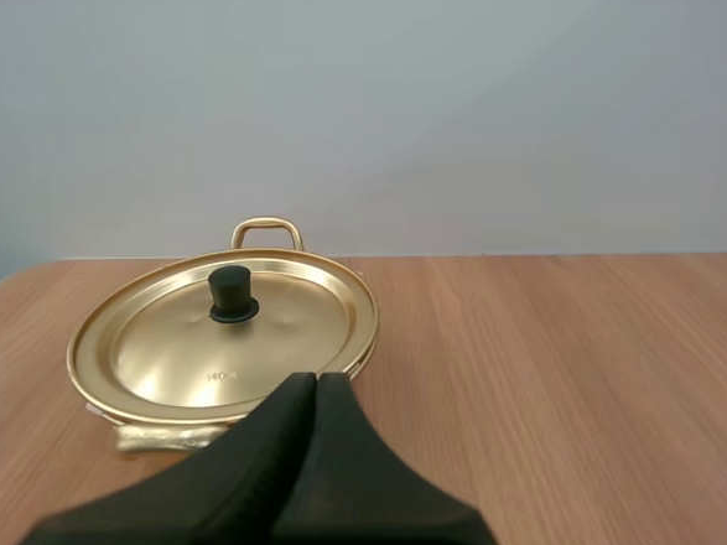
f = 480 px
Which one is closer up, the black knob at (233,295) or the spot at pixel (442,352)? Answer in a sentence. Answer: Of the spot at pixel (442,352) and the black knob at (233,295), the one nearer the lens is the black knob at (233,295).
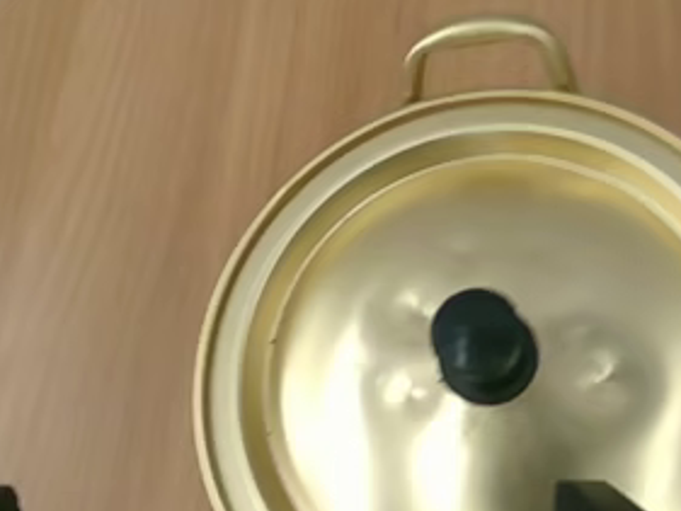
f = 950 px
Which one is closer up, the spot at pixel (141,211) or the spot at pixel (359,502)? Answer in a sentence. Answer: Of the spot at pixel (359,502) and the spot at pixel (141,211), the one nearer the lens is the spot at pixel (359,502).
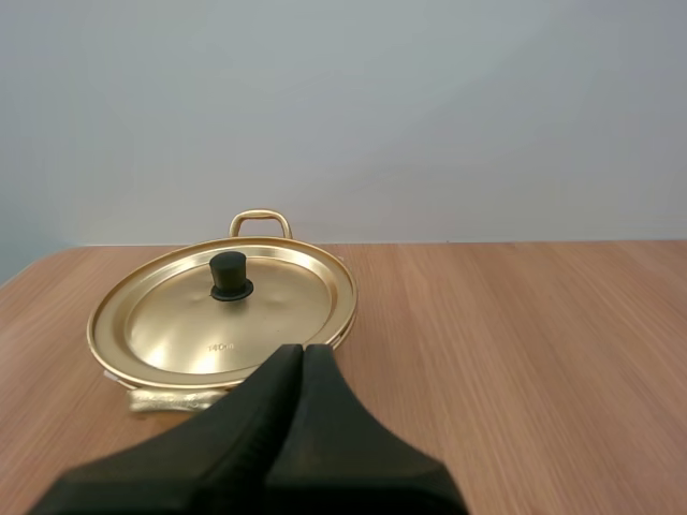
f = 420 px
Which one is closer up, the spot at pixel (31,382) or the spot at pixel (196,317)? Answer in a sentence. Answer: Of the spot at pixel (196,317) and the spot at pixel (31,382), the one nearer the lens is the spot at pixel (196,317).
